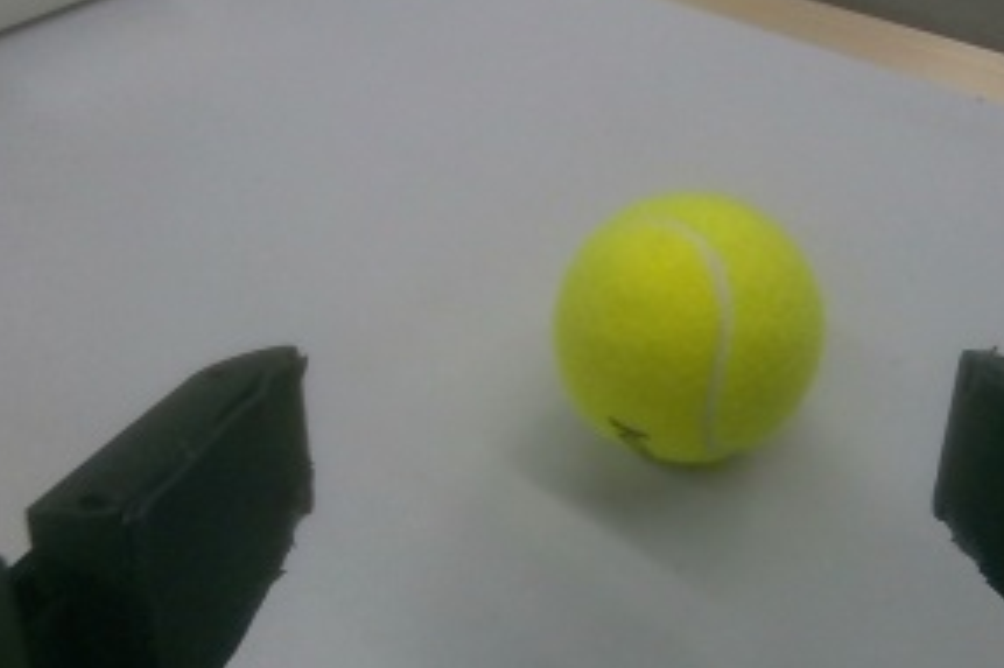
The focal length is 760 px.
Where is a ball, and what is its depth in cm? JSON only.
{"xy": [690, 330], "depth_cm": 16.7}
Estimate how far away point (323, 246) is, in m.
0.267
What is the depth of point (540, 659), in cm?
17.6
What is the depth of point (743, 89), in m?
0.343
